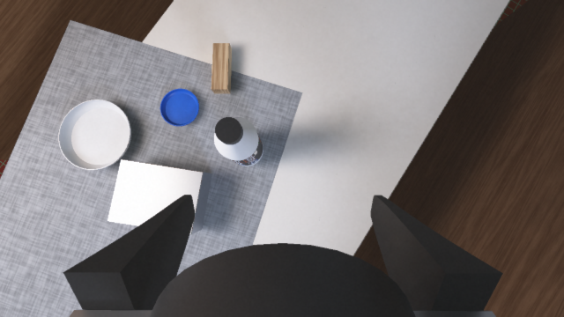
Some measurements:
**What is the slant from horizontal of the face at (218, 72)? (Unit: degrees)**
0

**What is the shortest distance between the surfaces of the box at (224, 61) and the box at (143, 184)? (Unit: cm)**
13.8

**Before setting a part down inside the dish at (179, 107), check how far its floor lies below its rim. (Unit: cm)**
0.8

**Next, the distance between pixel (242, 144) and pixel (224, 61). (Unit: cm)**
19.9

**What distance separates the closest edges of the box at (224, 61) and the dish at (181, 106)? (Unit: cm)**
2.9

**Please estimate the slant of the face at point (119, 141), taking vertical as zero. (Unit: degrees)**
90

